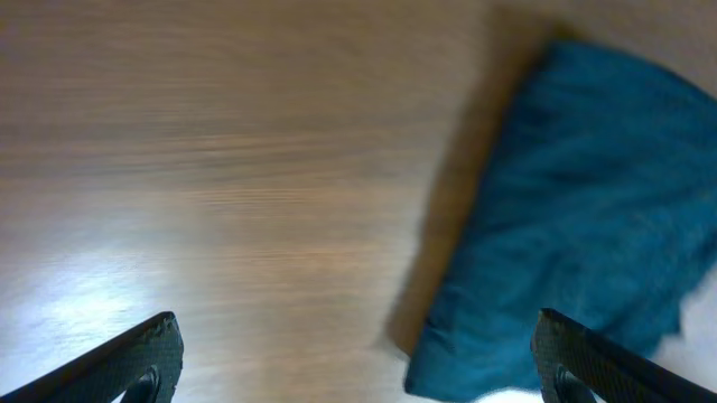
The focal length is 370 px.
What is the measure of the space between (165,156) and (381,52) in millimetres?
161

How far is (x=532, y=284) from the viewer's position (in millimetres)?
273

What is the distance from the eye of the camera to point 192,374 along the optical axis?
1.026 ft

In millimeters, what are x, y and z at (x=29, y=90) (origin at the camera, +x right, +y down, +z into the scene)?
(-202, -69, 221)

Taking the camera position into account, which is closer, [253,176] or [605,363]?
[605,363]

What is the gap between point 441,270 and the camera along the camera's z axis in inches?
11.99

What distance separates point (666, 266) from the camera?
0.30 meters

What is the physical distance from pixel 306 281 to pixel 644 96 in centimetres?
27.1

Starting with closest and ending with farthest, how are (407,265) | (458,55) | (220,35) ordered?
(220,35) < (458,55) < (407,265)

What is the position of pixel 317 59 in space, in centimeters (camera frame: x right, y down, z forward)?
(-2.7, -9.2, 23.5)

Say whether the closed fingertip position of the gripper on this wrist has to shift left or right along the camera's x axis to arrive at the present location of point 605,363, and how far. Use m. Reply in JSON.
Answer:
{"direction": "right", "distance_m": 0.047}

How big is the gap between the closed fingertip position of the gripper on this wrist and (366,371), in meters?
0.27

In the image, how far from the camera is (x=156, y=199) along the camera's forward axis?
0.26 metres

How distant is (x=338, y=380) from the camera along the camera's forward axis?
334 mm

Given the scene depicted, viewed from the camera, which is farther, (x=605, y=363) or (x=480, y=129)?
(x=480, y=129)

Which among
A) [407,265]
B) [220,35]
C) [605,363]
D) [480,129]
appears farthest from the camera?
[407,265]

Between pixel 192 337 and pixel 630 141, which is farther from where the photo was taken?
pixel 192 337

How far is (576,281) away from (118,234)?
34.9 cm

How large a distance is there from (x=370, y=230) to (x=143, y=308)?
18.9 centimetres

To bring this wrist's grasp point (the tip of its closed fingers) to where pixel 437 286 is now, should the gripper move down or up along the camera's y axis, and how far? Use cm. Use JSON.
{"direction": "down", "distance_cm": 3.8}

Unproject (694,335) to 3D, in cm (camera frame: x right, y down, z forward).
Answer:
(34.3, 13.7, 36.9)

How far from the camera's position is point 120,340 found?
2.95 inches

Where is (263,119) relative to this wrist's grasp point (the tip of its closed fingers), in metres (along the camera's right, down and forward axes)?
(-0.063, -0.089, 0.149)

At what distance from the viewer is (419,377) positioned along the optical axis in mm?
300

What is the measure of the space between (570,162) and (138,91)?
0.29m

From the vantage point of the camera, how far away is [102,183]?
0.25m

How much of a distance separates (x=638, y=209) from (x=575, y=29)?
136 millimetres
